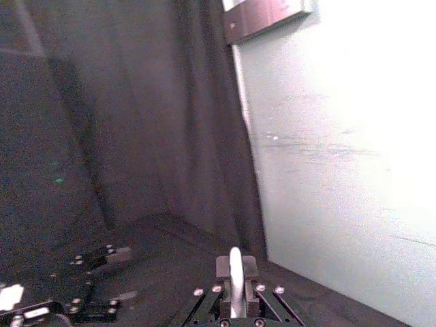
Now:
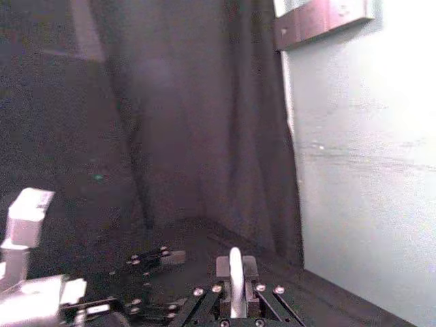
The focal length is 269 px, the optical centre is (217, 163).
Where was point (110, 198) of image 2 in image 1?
[66, 200]
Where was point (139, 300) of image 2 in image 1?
[79, 299]
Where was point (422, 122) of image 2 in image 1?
[359, 109]
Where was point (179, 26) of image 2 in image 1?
[127, 22]
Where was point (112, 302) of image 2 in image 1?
[51, 304]
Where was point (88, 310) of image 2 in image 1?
[26, 315]
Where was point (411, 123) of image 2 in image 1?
[350, 111]
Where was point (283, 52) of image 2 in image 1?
[234, 46]
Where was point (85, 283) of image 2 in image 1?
[22, 288]
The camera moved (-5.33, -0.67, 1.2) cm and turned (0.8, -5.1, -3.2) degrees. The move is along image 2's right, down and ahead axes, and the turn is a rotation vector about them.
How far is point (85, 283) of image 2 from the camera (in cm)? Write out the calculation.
Match in image 1: (22, 288)
Lens distortion: small
With the camera's turn undone = (22, 288) rotated by (-0.8, 5.1, 3.2) degrees = (49, 275)
Parallax in x = 49 - 85 = -36 px
Pixels from centre = 49 - 217 = -168 px
Depth = (focal length * move right - pixels from centre * move ahead) / parallax = (269 * (-5.33) - (-168) * 1.2) / (-36) = (-1433.77 - (-201.6)) / (-36) = -1232.17 / (-36) = 34.2 cm
